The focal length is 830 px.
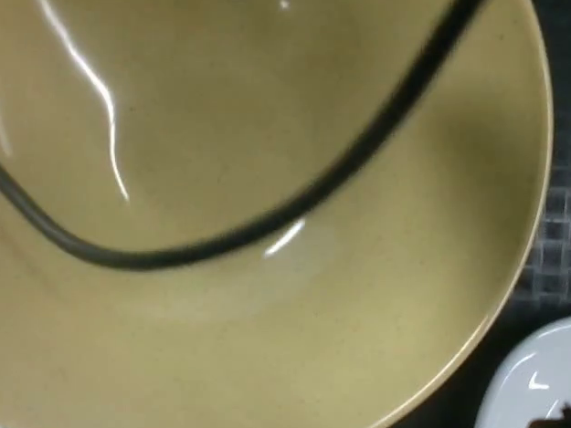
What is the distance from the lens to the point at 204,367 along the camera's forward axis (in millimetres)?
300

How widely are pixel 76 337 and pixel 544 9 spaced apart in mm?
229

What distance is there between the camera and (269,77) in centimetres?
33.2

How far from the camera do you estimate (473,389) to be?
13.28 inches

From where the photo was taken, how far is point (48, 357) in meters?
0.29

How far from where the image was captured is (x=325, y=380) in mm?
284

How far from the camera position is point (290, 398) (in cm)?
28.2

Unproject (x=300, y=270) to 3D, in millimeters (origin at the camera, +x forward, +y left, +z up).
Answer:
(321, -6, -22)

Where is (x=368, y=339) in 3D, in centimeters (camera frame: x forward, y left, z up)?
(28.6, -2.9, -4.4)

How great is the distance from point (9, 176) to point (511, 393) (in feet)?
0.69

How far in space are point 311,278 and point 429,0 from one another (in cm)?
10.8

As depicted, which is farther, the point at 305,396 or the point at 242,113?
the point at 242,113

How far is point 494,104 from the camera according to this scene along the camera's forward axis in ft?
0.92

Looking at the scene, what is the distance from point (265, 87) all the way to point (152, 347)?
0.367 feet

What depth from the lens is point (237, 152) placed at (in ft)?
1.11

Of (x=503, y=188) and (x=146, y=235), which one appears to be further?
(x=146, y=235)

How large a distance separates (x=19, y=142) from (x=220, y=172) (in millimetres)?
80

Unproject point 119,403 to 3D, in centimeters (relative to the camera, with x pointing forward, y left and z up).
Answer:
(28.2, 5.7, -6.6)

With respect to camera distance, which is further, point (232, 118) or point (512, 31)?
point (232, 118)

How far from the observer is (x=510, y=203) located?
0.27 metres

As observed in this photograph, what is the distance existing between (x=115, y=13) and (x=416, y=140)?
12.8 cm
